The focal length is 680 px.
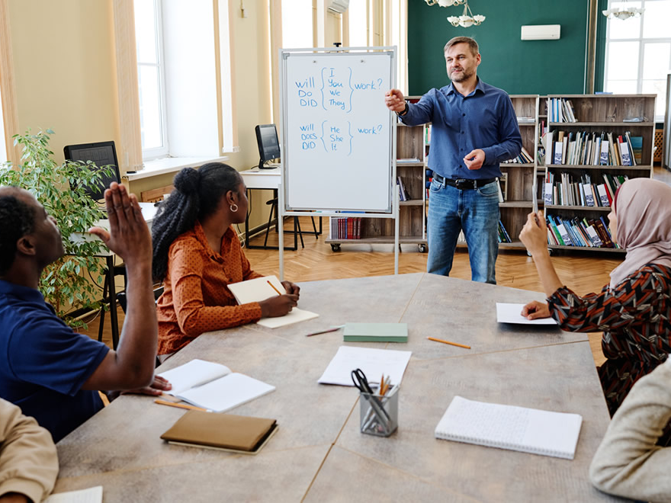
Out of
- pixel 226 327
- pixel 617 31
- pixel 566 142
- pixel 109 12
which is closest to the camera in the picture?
pixel 226 327

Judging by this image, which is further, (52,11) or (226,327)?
(52,11)

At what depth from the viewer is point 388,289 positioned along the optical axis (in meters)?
2.74

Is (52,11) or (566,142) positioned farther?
(566,142)

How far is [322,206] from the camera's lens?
4.39 m

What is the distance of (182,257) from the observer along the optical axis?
229cm

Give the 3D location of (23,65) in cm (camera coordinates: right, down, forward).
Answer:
(-185, -110, 396)

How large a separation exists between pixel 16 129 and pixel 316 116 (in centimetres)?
176

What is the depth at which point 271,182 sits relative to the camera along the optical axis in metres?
6.70

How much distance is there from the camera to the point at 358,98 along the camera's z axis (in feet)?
13.7

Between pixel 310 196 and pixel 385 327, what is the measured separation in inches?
91.3

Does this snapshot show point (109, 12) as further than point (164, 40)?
No

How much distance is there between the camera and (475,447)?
1.42m

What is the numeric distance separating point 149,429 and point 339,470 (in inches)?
18.3

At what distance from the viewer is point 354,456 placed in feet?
4.52

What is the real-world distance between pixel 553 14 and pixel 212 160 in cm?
1112

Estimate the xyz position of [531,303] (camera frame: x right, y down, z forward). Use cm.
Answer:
(64, 17, 225)

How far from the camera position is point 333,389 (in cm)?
172

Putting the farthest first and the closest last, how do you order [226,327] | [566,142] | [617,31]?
[617,31] > [566,142] > [226,327]

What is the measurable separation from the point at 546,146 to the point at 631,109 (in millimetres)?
829

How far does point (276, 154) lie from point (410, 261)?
195 cm

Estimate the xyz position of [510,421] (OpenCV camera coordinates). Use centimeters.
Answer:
(39, 38, 151)

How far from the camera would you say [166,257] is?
241 cm
